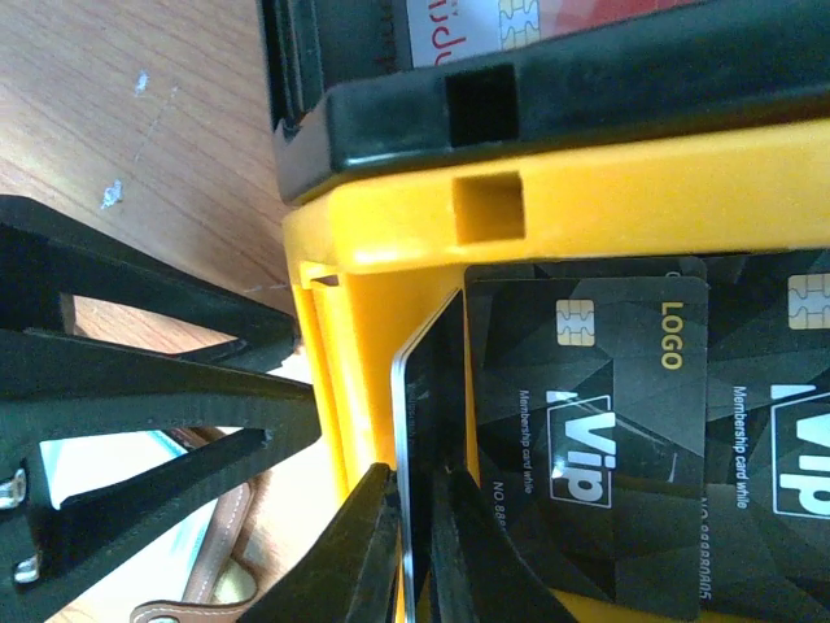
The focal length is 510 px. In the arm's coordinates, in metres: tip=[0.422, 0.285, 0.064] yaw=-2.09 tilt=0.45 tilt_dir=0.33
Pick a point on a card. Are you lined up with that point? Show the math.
Card: at (589, 357)
Where the gripper would land: (422, 482)
Error right in the image ~ 0.028 m
Error up in the image ~ 0.017 m
Image right, in the arm's axes = (cos(yaw), sin(yaw)) = (cos(-2.09), sin(-2.09)) = (-0.496, -0.868)
Image up, in the arm's axes = (-sin(yaw), cos(yaw)) = (0.868, -0.496)
Move = error right * image right + error up * image up = 0.028 * (-0.496, -0.868) + 0.017 * (0.868, -0.496) = (0.001, -0.033) m
Goal = tip + move = (0.422, 0.285) + (0.001, -0.033) = (0.423, 0.252) m
Distance to move = sqrt(0.001**2 + (-0.033)**2) = 0.033 m
Lined up (within 0.02 m)? 0.033 >= 0.02, so no
